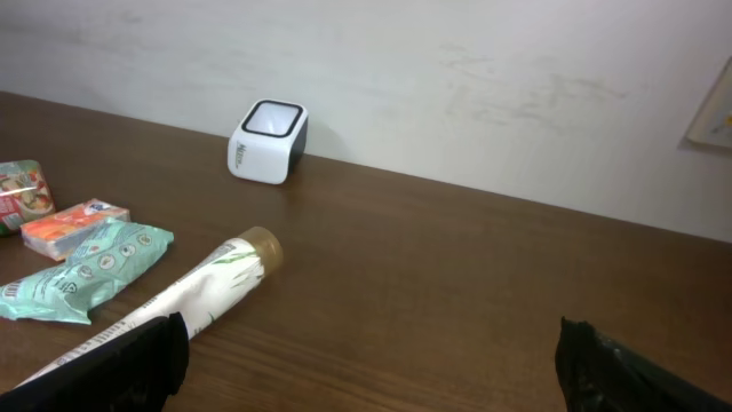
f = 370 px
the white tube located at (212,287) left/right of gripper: Left
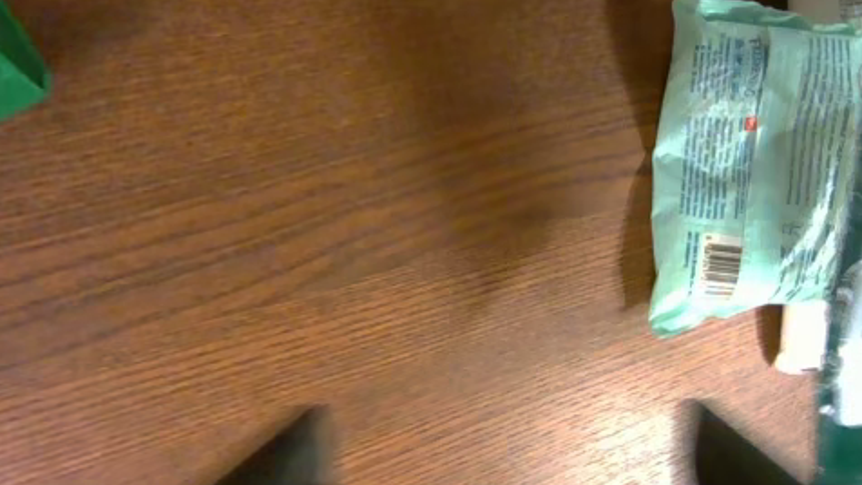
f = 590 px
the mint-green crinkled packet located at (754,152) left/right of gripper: Right
